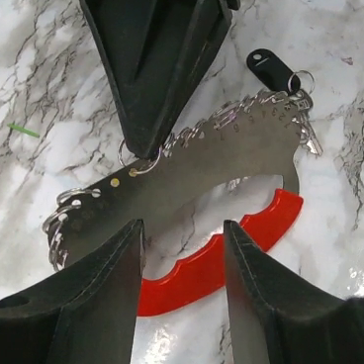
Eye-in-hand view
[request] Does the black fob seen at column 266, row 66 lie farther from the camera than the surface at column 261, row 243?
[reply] yes
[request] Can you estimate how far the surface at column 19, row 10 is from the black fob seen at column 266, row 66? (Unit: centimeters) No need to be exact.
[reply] Somewhere around 22 centimeters.
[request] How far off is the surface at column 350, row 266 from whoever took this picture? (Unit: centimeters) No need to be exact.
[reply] About 22 centimeters.
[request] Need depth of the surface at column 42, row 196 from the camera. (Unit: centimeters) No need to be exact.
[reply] Roughly 26 centimeters from the viewpoint.
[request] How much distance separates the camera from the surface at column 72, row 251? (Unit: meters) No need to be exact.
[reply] Looks like 0.18 meters.
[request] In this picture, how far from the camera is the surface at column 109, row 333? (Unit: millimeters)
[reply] Close to 94 millimeters.
